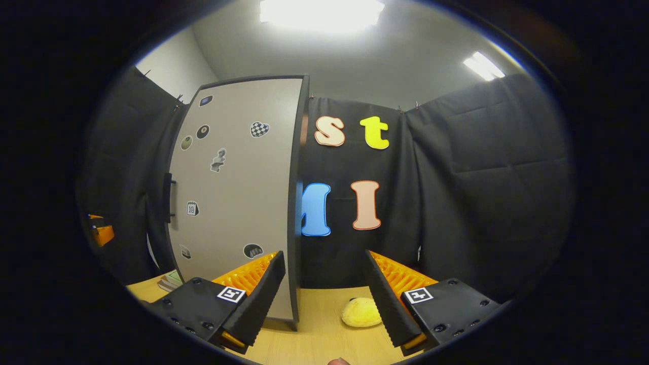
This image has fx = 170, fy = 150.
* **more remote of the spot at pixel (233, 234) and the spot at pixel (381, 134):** The spot at pixel (381, 134).
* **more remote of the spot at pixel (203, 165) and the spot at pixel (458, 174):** The spot at pixel (458, 174).
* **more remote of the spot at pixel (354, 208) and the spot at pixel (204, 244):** The spot at pixel (354, 208).
